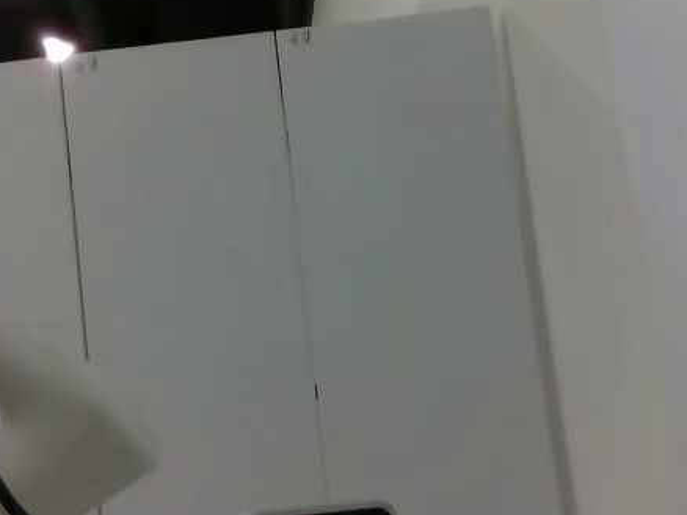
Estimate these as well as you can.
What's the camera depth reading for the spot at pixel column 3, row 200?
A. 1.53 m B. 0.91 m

A. 1.53 m

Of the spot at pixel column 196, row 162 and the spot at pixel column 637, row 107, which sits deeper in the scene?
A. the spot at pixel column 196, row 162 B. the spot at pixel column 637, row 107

A. the spot at pixel column 196, row 162

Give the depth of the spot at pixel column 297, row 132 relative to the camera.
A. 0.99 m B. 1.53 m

B. 1.53 m

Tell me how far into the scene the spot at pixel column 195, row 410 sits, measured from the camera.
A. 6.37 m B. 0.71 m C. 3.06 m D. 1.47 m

D. 1.47 m

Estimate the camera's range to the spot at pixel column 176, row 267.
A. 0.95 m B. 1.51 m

B. 1.51 m

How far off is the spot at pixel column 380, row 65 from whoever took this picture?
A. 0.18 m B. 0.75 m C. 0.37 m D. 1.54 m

D. 1.54 m

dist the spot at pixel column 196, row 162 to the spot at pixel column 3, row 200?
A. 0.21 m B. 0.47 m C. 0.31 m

C. 0.31 m

